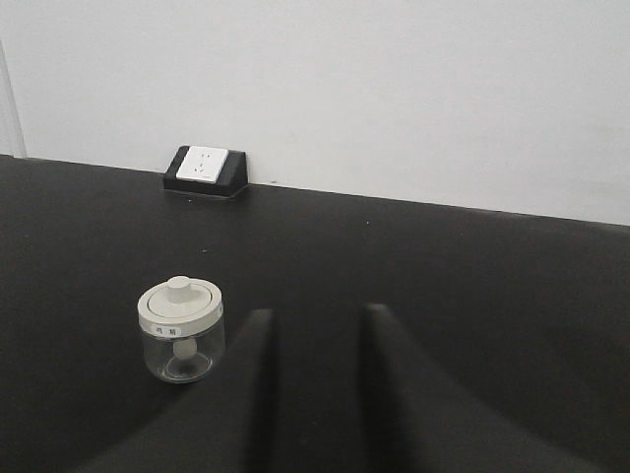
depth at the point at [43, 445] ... 42.3 cm.
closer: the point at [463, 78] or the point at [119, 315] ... The point at [119, 315].
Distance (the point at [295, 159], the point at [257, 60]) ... 20.0 cm.
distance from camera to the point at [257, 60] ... 91.5 cm.
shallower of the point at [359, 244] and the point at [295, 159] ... The point at [359, 244].
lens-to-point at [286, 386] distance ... 49.0 cm.
